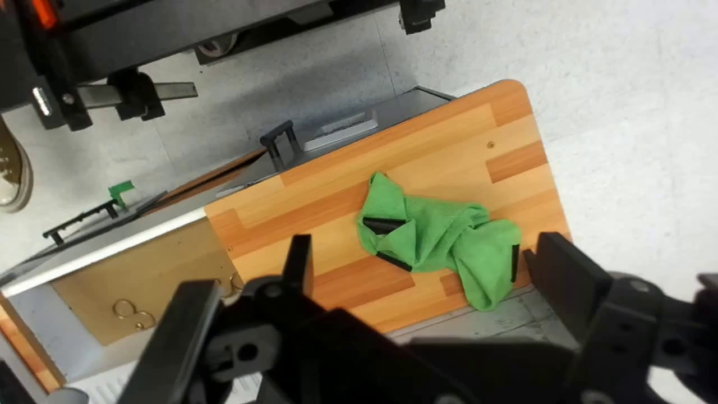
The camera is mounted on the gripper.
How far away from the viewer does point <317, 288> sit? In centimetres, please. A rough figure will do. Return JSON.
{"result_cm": 54}
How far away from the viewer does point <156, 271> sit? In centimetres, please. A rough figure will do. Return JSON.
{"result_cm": 64}
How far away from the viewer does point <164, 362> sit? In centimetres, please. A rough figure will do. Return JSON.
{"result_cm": 9}
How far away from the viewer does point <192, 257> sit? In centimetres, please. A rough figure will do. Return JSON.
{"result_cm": 64}
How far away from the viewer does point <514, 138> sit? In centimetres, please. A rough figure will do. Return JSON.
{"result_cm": 47}
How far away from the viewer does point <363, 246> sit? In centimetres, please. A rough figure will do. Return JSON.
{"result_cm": 51}
